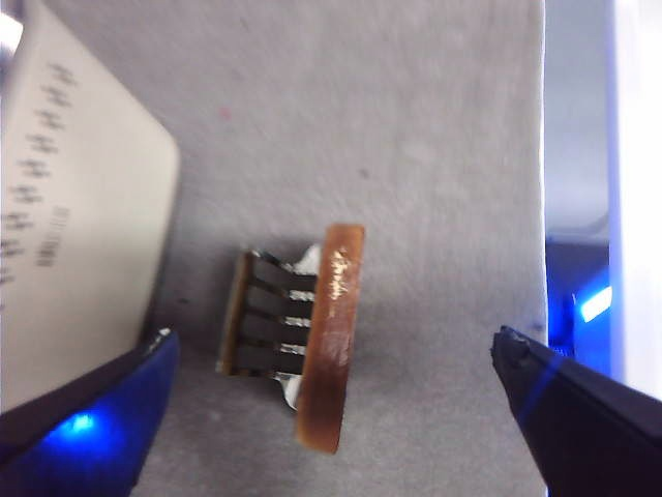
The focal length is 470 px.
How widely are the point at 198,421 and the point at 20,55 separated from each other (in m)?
0.244

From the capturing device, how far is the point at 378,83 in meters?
0.381

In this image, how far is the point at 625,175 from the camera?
0.331 m

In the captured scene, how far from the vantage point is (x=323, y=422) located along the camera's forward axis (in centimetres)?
16.5

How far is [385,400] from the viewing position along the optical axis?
90 millimetres

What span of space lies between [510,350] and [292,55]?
0.359 m

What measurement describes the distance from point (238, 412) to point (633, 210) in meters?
0.306

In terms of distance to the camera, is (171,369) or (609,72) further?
(609,72)

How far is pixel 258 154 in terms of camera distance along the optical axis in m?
0.380

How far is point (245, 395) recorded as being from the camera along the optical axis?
0.330m

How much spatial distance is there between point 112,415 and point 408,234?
27.7 cm

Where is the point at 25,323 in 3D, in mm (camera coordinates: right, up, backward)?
(-155, -37, -233)

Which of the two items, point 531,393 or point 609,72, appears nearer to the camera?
point 531,393

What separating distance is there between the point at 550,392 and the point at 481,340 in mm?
231

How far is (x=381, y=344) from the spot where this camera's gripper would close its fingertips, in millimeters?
198

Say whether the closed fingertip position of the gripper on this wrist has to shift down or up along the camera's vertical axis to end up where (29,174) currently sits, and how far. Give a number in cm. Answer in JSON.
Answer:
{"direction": "up", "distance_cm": 6.3}

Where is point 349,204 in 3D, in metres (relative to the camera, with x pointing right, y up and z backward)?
(0.008, 0.034, -0.356)

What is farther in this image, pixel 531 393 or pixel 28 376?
pixel 28 376

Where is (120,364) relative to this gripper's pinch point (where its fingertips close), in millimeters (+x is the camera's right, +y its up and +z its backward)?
(-43, 4, 40)

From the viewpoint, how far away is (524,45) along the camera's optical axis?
0.369 metres

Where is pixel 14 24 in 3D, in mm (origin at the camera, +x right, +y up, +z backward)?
(-154, 107, -222)

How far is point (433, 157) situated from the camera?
354 millimetres

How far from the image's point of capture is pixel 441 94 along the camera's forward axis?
1.207 ft

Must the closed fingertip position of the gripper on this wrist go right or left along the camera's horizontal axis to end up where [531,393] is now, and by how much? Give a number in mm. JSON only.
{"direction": "right", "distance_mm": 41}

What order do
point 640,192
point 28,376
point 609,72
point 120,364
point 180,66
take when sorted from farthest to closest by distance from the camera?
point 180,66
point 609,72
point 640,192
point 28,376
point 120,364

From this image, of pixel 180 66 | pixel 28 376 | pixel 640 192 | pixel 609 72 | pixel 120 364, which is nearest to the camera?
pixel 120 364

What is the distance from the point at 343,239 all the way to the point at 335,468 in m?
0.180
